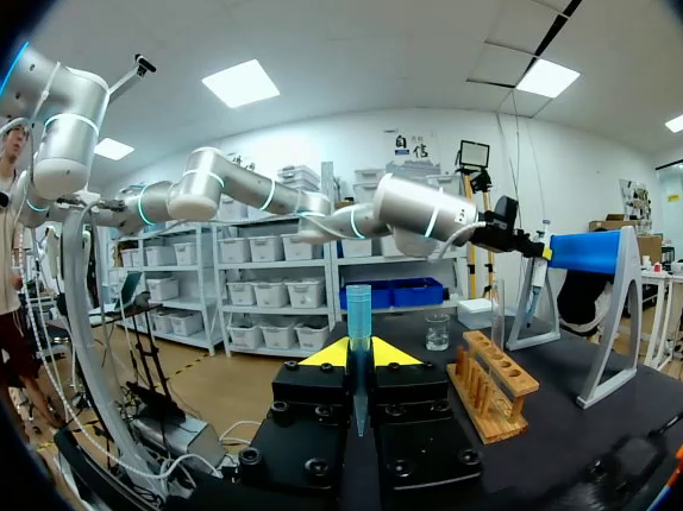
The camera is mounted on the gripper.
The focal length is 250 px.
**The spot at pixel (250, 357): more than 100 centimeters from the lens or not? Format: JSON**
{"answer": true}

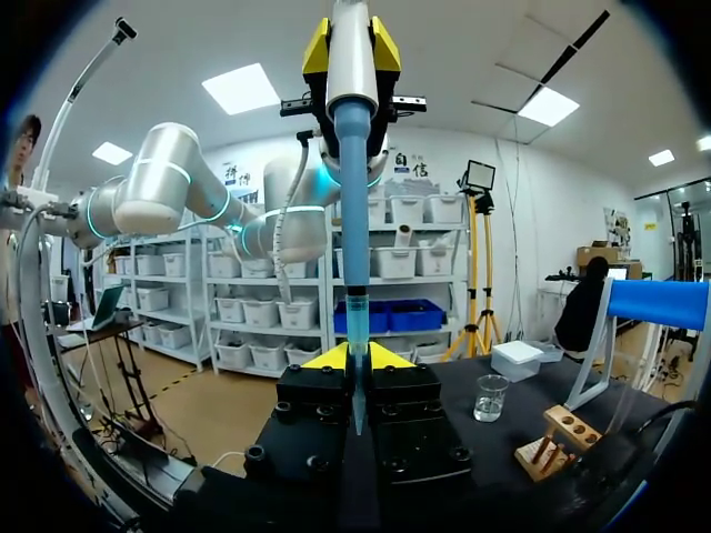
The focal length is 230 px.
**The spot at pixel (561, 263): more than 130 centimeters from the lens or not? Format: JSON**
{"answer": true}

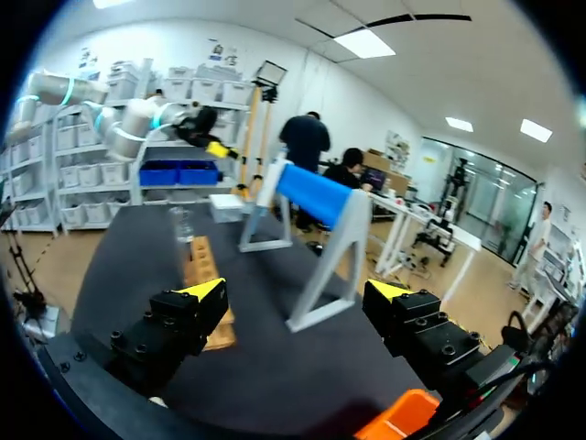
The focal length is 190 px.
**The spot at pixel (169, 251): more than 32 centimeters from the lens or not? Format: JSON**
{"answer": true}

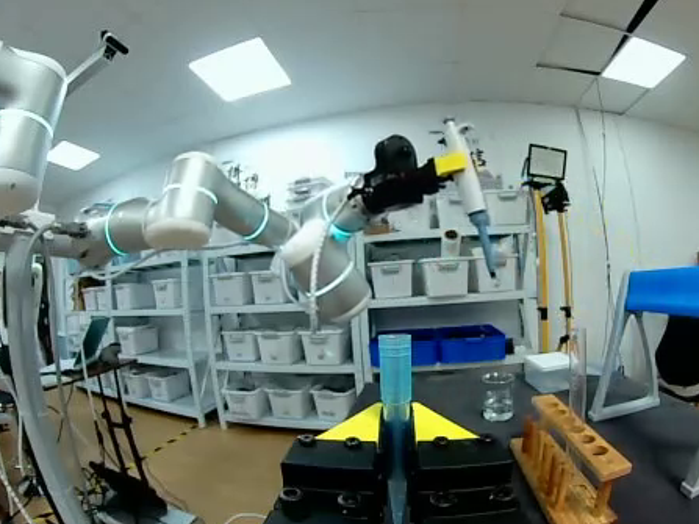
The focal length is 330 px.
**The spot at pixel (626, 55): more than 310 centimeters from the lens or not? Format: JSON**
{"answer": false}

